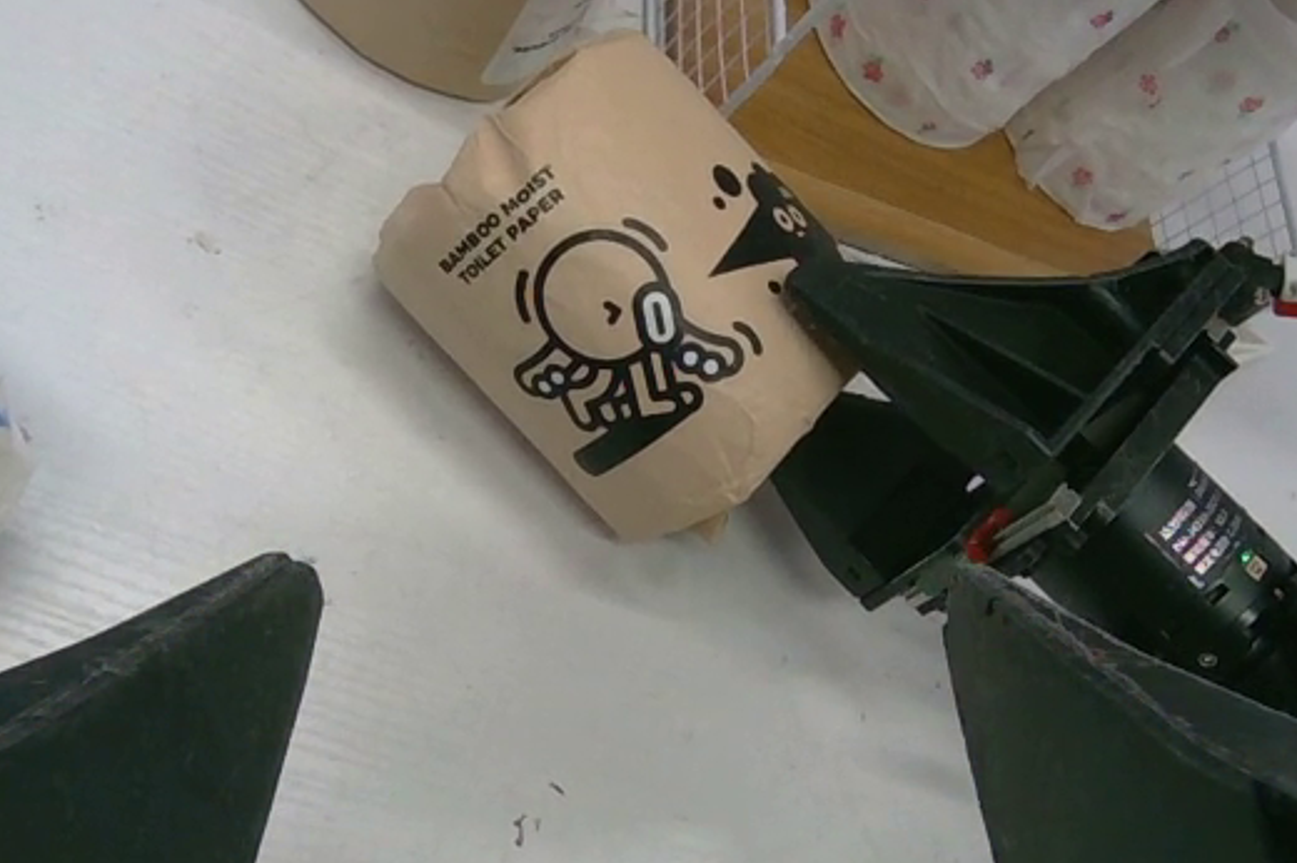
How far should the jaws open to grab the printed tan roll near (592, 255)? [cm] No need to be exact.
11

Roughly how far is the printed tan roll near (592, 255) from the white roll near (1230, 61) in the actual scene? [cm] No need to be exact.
32

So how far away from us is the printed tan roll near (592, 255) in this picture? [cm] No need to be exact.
27

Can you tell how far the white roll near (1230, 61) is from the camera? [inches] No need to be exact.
17

